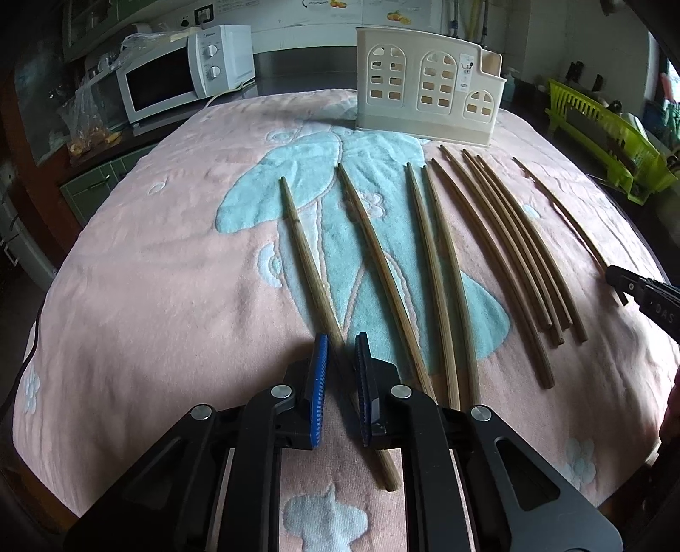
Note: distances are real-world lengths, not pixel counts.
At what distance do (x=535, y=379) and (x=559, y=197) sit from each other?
0.247 m

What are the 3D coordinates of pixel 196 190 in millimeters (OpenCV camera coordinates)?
(-144, -84, 222)

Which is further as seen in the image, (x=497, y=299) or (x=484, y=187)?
(x=484, y=187)

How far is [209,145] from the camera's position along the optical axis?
297 millimetres

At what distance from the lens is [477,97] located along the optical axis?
242 millimetres

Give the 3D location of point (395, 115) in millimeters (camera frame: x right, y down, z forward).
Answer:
(66, -200, 281)

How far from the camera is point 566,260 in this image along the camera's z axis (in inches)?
6.55

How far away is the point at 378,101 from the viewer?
27.1 centimetres

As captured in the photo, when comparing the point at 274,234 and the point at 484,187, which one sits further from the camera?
the point at 484,187

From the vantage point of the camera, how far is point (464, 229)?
185 millimetres

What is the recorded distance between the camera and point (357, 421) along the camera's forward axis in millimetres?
107

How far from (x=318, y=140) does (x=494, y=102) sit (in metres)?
0.240

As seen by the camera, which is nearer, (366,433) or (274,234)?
(366,433)

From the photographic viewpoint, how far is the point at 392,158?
0.251 metres

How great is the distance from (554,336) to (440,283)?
0.293ft

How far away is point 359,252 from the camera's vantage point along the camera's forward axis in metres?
0.171

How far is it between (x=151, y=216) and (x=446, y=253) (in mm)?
262
